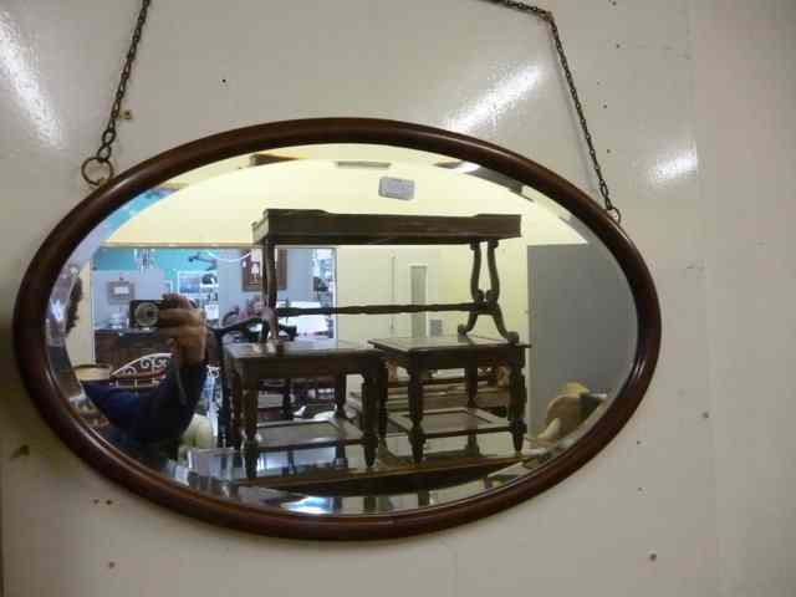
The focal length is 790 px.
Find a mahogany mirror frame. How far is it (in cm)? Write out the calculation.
Pixel: (273, 516)
Edge pixels: (14, 332), (656, 327)
Apparent span = √((656 − 14)² + (332 − 327)²) = 642 px
True span ≈ 79.0 cm
Depth = focal length × true span / apparent span = 790 × 79.0 / 642 = 97.2 cm
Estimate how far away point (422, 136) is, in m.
1.015
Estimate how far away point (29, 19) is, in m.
0.931
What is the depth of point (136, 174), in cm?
92.2
